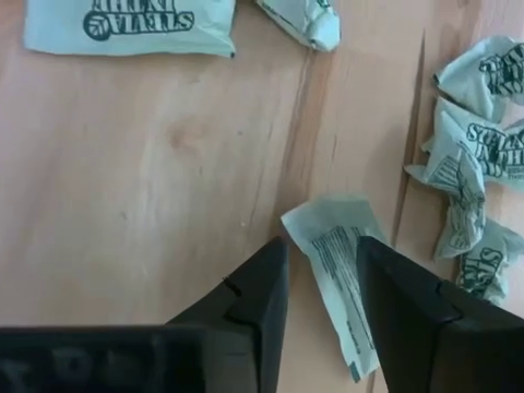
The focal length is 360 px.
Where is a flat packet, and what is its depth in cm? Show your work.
Pixel: (130, 27)
Edge pixels: (24, 28), (230, 28)
Span in pixels = 230 - 24 = 206 px
Real span ≈ 6.0 cm
Distance from the camera = focal length × real span / span in pixels = 360 × 6.0 / 206 = 10.5 cm
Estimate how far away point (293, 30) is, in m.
0.116
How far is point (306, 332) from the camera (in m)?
0.115
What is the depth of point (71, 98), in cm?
10.7
